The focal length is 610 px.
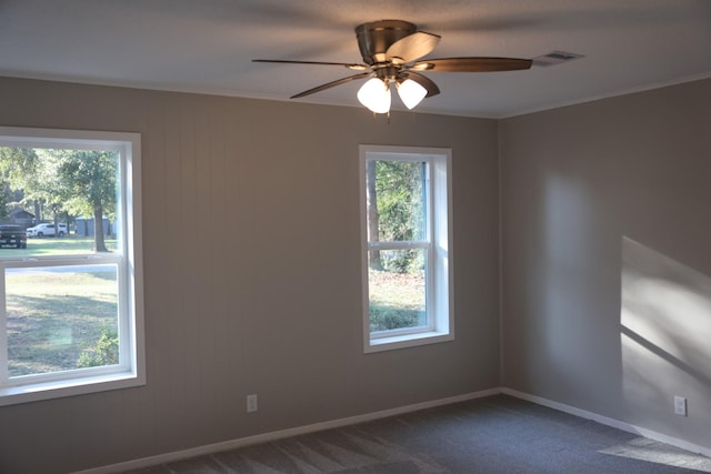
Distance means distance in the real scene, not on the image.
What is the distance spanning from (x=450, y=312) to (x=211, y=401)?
199 cm

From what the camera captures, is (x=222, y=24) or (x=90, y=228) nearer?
(x=222, y=24)

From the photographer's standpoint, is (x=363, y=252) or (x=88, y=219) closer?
(x=88, y=219)

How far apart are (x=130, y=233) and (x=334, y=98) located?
5.36ft

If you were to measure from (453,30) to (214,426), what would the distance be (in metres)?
2.81

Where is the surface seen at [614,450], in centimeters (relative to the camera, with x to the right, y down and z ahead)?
(164, 135, 387)

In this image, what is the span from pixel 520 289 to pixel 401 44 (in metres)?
3.14

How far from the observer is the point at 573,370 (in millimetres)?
4562

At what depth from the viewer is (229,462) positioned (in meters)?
3.74

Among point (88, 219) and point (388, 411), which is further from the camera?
point (388, 411)

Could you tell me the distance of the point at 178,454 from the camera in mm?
3811

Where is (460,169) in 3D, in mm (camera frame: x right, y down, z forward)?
(846, -546, 4934)

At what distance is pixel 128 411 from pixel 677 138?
378 centimetres

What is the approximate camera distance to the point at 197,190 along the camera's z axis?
387 cm

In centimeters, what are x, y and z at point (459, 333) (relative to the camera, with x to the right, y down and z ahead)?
(84, 78, 495)

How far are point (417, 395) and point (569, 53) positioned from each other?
109 inches

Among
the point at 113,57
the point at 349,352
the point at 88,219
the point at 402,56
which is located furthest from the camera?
the point at 349,352

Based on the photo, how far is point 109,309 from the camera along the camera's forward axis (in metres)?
3.78

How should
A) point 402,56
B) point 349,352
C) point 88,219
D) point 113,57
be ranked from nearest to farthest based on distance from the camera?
point 402,56 < point 113,57 < point 88,219 < point 349,352

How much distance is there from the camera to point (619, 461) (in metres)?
3.70

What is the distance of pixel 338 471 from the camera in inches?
142

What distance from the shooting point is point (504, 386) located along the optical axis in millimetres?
5160

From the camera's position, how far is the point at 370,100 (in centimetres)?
252
